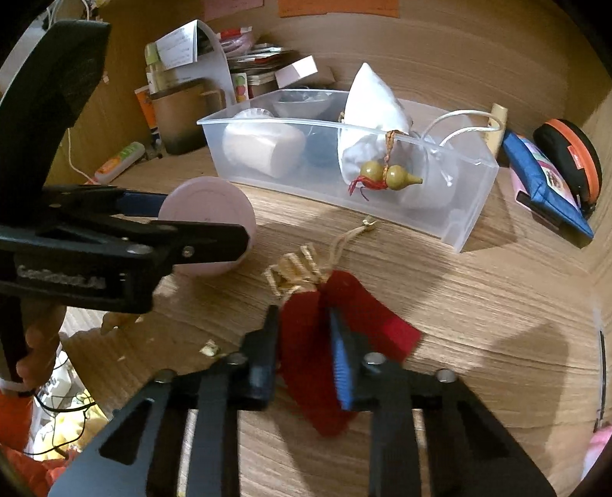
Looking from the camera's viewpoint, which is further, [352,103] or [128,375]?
[352,103]

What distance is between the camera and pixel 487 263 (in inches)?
5.74

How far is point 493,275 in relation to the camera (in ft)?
0.452

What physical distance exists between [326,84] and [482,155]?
304 mm

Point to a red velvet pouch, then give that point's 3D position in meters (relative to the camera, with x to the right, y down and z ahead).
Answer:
(306, 368), at (0.001, 0.058, 0.104)

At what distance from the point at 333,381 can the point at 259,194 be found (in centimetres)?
17.3

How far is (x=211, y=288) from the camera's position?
0.144 meters

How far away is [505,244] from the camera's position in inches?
6.24

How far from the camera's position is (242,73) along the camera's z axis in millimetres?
269

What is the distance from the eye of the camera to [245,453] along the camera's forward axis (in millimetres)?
75

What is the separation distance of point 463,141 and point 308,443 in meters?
0.281

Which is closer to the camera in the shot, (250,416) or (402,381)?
(402,381)

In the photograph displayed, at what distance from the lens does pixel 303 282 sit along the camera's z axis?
13.6 cm

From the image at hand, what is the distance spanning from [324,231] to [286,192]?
0.064 m

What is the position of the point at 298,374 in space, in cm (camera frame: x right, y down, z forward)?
(-0.4, 6.0, 10.2)

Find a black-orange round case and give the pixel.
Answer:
[572,160]

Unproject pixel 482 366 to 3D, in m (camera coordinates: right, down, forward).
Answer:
(0.102, 0.067, 0.095)

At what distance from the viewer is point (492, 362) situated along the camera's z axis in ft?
0.311

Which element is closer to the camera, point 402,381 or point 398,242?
point 402,381

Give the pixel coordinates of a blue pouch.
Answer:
(545, 184)
